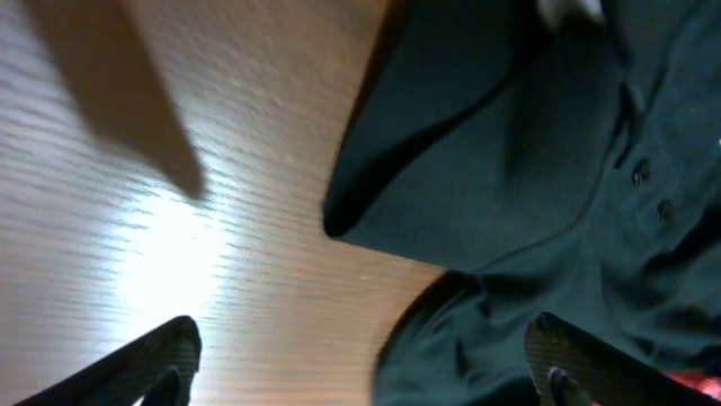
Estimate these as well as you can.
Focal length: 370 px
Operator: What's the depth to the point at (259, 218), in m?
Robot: Around 0.120 m.
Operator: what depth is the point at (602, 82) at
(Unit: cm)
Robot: Around 11.6 cm.
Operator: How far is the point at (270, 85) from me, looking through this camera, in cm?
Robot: The depth is 9.7 cm.
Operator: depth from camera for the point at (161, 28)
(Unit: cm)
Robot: That's 8.1 cm.
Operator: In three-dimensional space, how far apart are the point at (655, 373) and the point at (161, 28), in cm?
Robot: They're about 11.9 cm apart.
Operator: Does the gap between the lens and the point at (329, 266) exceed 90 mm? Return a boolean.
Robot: True
